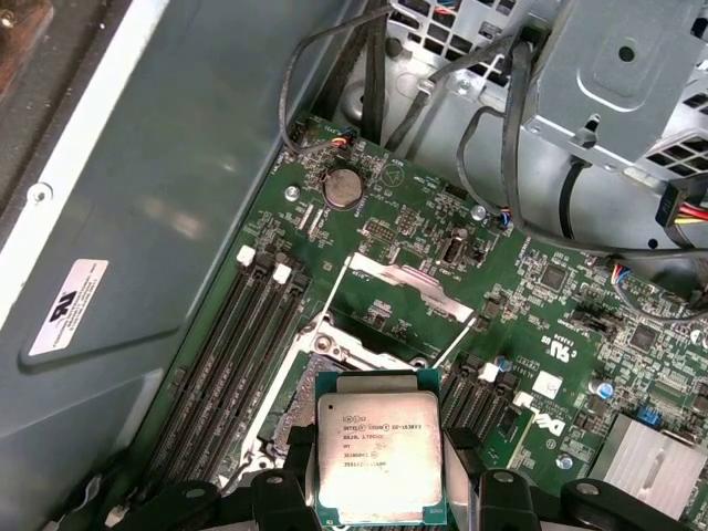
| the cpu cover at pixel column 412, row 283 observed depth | 9.2 inches. |
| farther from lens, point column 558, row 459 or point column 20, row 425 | Point column 558, row 459. |
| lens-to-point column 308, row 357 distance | 9.1 inches. |
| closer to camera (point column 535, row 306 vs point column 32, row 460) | Point column 32, row 460. |
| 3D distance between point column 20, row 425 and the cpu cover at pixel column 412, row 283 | 6.8 inches. |
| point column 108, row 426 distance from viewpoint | 8.2 inches. |
